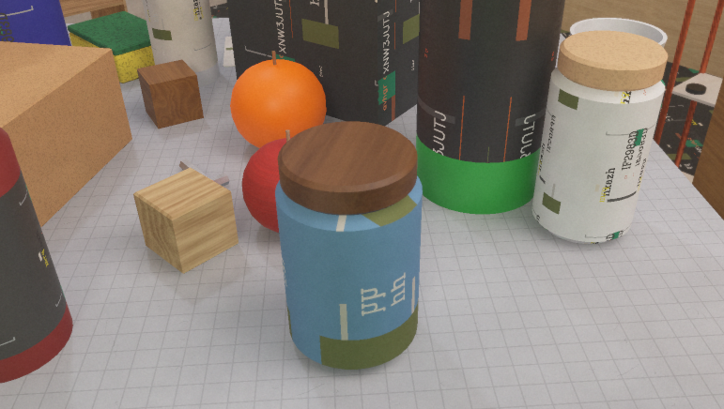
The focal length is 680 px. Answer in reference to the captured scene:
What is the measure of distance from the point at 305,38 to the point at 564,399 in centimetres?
35.7

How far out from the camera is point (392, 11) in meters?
0.524

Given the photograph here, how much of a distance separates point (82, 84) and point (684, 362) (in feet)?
1.378

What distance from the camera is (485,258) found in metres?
0.420

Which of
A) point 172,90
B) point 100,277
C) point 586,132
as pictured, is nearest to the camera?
point 586,132

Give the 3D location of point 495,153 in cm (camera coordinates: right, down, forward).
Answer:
(8.5, -3.2, 43.4)

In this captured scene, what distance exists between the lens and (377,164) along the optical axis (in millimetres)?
299

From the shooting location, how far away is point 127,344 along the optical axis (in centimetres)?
36.5

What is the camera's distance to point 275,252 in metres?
0.429

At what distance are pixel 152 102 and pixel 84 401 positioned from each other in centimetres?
29.2

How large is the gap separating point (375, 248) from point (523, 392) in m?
0.108

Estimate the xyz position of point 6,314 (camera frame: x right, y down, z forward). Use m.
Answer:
(-0.170, 0.053, 0.327)

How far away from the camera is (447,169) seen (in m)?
0.450

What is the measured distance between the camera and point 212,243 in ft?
1.377

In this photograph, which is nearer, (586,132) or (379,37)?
(586,132)

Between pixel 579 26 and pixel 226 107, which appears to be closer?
pixel 579 26

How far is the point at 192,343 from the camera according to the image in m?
0.364
